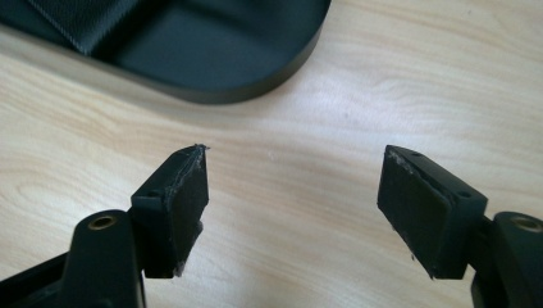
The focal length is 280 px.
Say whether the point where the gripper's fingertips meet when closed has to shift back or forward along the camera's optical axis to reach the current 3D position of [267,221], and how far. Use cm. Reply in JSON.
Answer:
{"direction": "forward", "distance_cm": 6.5}

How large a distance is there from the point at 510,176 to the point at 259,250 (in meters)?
0.170

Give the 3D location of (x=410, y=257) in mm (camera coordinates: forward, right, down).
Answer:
(175, 89, 65)

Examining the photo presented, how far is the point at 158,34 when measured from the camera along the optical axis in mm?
188

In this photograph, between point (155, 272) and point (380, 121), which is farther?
point (380, 121)

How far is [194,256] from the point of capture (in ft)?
0.575

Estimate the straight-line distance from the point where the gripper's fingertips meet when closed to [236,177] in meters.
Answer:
0.075

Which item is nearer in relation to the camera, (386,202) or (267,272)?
(386,202)

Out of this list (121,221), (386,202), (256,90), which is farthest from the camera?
(256,90)

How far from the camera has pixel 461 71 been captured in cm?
18.8

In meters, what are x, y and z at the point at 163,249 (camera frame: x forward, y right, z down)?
(0.072, -0.028, 0.025)

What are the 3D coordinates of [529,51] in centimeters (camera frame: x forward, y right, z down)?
(18.9, 17.7, -7.0)

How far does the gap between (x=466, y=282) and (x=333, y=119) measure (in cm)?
13.2

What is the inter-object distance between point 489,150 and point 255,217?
16.0cm

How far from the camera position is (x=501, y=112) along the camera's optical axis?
0.184 meters

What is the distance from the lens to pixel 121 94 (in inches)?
7.36

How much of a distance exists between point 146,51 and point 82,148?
77 mm

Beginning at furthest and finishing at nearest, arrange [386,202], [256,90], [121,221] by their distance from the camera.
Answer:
[256,90] → [386,202] → [121,221]

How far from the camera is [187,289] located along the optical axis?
0.567ft

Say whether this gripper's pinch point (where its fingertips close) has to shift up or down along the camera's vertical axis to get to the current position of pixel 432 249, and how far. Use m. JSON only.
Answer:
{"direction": "down", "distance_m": 0.018}

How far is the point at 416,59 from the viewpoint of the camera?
0.189m

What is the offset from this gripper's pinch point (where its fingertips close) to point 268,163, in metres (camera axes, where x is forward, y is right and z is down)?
(0.069, -0.010, -0.003)

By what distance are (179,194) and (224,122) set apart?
0.371 ft

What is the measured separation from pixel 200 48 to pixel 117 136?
8.1 cm

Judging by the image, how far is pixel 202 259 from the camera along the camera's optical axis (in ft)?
0.574

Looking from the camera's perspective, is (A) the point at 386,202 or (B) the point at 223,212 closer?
(A) the point at 386,202

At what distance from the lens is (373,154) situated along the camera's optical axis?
182mm
